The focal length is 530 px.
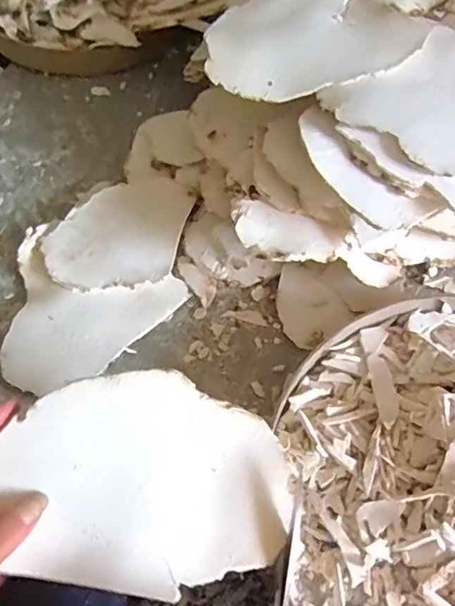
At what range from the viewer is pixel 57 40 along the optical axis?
659 mm

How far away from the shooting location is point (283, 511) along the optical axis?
0.997 feet

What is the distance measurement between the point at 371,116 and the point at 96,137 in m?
0.330

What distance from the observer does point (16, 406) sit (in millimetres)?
324

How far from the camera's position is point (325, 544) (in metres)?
0.358

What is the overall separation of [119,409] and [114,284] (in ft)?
0.606

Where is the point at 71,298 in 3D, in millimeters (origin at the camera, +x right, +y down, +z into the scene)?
(-139, -4, 478)

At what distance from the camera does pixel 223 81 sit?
44.0 cm

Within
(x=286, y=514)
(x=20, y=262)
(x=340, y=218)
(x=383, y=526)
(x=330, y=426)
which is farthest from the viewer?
(x=20, y=262)

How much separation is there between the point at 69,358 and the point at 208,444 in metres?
0.177

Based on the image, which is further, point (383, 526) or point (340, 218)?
point (340, 218)

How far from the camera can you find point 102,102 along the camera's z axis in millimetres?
643

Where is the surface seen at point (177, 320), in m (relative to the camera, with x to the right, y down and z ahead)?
(-0.045, 0.016, 0.481)

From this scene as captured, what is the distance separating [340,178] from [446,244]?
150 millimetres

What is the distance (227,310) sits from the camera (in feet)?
1.587

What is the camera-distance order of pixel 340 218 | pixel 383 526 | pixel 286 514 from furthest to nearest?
pixel 340 218 > pixel 383 526 > pixel 286 514

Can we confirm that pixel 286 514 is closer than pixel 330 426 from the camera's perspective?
Yes

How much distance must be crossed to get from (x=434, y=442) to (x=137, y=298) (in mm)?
275

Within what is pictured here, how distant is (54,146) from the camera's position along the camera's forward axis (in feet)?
1.996

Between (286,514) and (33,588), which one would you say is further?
(33,588)

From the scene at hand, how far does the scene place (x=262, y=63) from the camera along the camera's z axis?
440mm

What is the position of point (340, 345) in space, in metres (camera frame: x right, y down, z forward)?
(0.092, 0.035, 0.428)

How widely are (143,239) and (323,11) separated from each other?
250 millimetres
